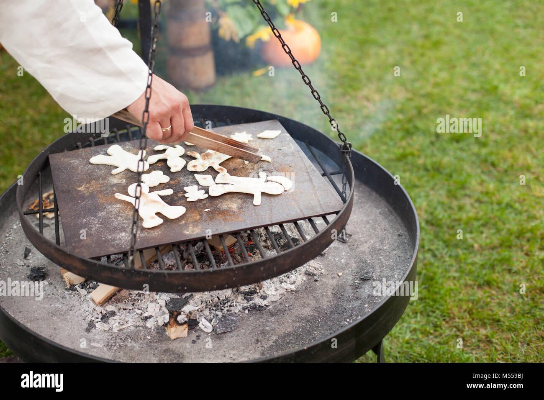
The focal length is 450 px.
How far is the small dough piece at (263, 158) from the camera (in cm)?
254.3
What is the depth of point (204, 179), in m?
2.38
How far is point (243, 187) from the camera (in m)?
2.27
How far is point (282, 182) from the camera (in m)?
2.35
